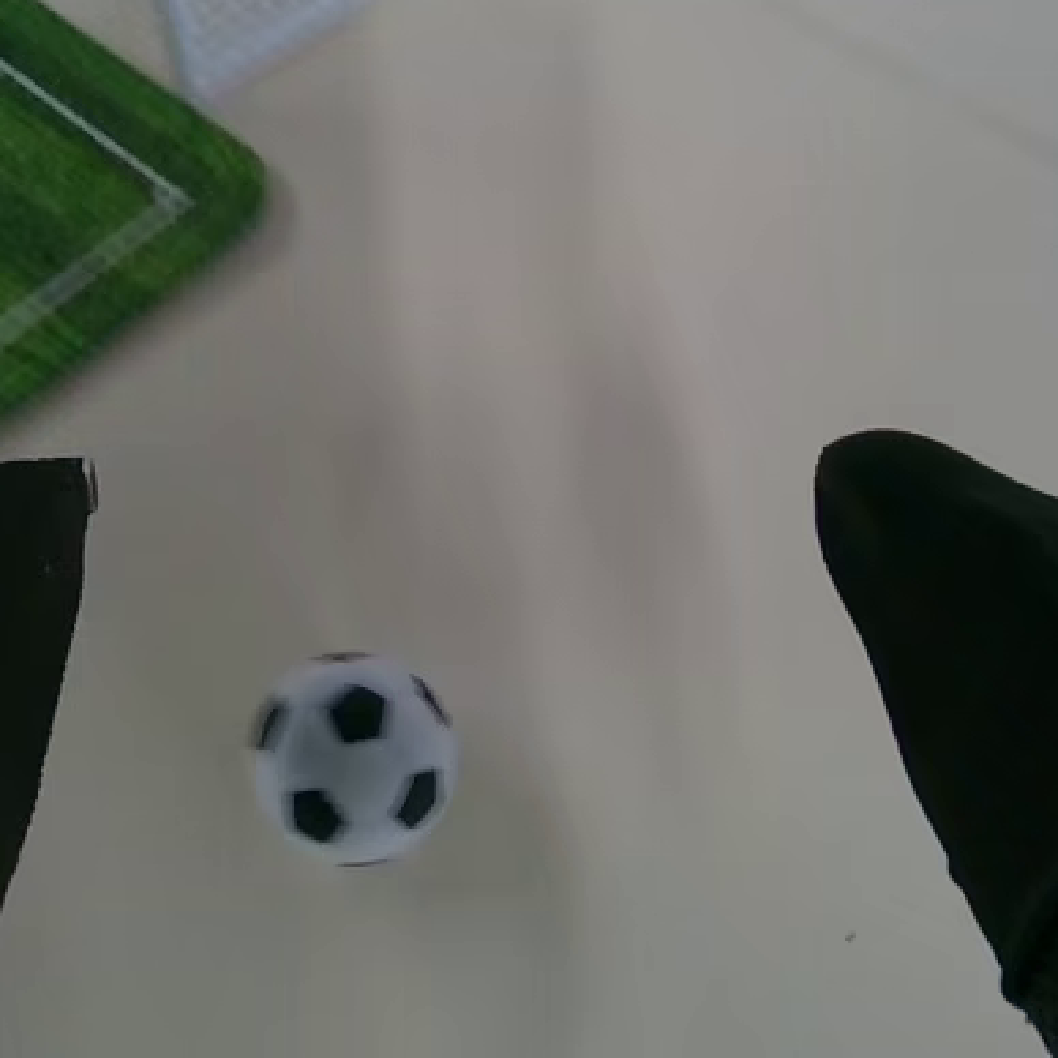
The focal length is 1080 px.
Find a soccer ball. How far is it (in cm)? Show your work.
Position in the image: (355, 743)
Edge pixels: (279, 683), (427, 831)
Apparent size = sqrt((427 - 279)^2 + (831 - 683)^2) = 209 px
True size ≈ 2.2 cm
Distance from the camera = focal length * true size / apparent size = 1080 * 2.2 / 209 = 11.4 cm
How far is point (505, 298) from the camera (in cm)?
17.5
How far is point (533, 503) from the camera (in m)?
0.154
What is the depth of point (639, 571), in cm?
14.9
